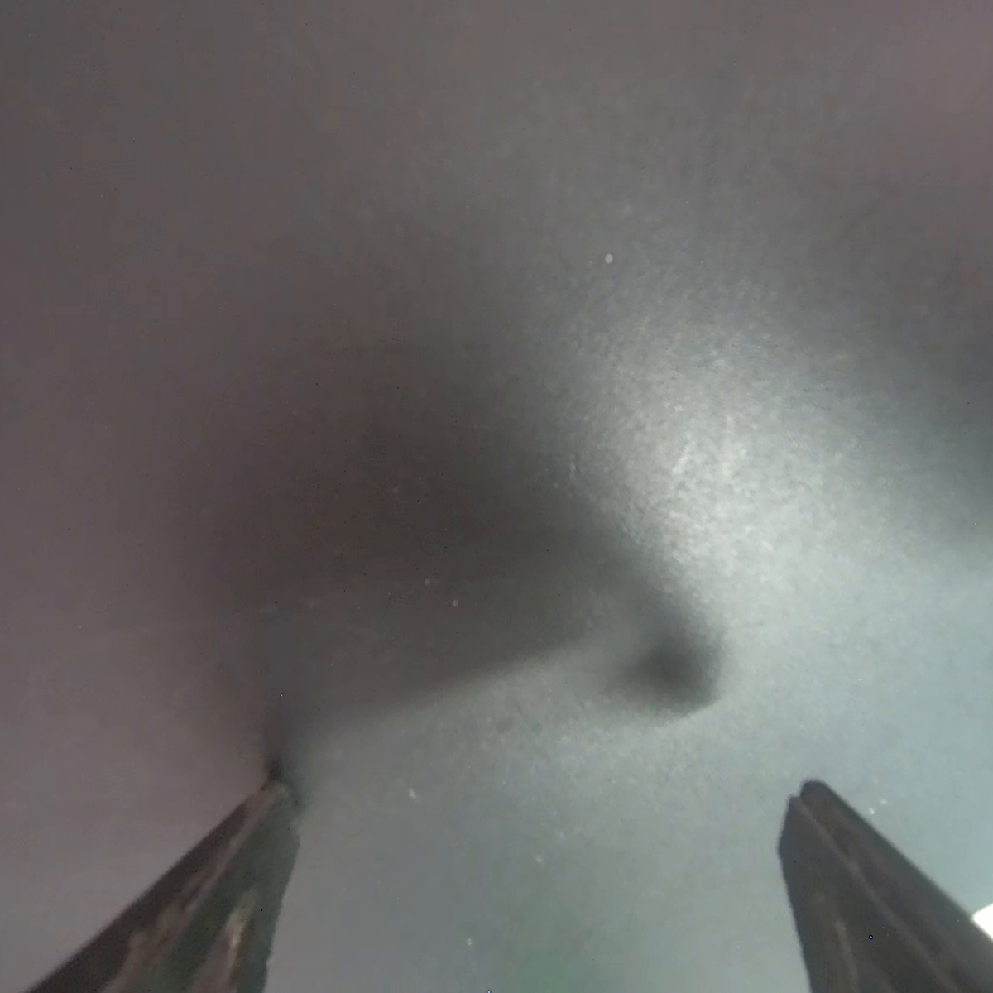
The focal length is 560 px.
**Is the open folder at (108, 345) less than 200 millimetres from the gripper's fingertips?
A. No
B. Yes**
B

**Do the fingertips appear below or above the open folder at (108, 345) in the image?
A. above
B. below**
B

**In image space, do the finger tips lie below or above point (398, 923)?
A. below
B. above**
B

